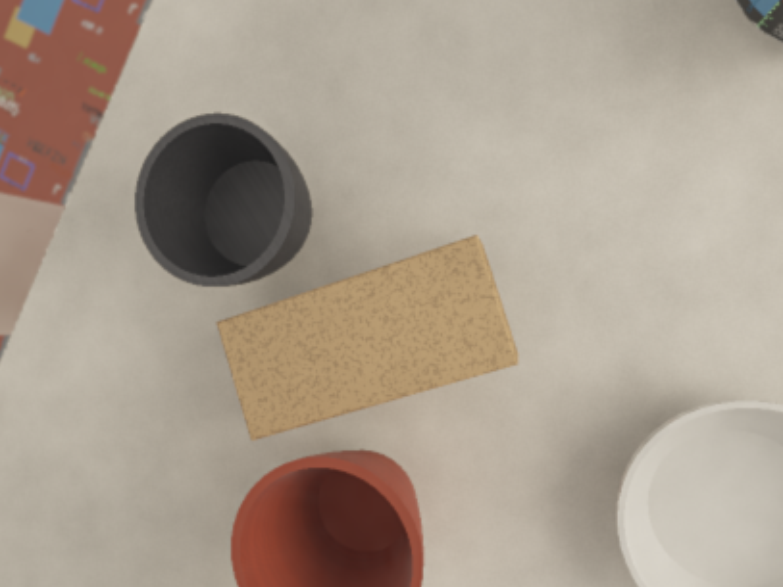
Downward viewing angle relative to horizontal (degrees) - 79°
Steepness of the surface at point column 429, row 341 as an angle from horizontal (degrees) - 0°
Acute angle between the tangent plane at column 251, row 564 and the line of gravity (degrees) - 9°
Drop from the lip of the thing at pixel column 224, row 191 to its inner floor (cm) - 3 cm
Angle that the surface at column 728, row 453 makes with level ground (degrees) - 0°
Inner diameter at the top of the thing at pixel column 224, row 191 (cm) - 5 cm
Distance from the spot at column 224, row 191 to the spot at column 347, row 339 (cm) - 8 cm
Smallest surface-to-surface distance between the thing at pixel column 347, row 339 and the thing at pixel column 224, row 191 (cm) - 1 cm
